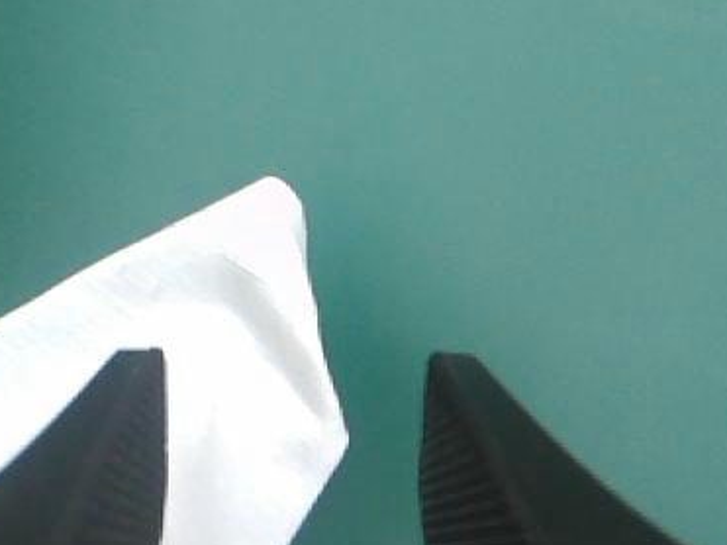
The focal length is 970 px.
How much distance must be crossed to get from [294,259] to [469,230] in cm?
3.9

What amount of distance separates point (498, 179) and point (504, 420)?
0.397 feet

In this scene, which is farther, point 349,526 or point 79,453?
point 349,526

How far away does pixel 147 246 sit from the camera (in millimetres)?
212

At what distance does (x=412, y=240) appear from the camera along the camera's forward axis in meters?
0.217

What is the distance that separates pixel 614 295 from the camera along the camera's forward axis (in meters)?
0.220

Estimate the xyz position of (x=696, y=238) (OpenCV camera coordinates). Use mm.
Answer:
(72, -8, 220)

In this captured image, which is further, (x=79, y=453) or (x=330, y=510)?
(x=330, y=510)

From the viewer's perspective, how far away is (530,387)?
0.220 metres

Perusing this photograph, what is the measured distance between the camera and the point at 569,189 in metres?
0.218

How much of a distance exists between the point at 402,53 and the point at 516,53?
0.083ft

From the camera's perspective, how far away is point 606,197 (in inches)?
8.61

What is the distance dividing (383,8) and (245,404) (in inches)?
3.67

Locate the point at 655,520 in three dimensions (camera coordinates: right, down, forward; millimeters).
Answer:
(62, 52, 222)

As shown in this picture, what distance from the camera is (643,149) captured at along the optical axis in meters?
0.219

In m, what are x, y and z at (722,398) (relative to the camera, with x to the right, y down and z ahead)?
(0.077, 0.027, 0.222)

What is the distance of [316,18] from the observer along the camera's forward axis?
21.5 centimetres

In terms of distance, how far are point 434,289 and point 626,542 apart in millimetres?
136

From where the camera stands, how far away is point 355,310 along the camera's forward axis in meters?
0.217

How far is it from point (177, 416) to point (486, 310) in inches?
2.80
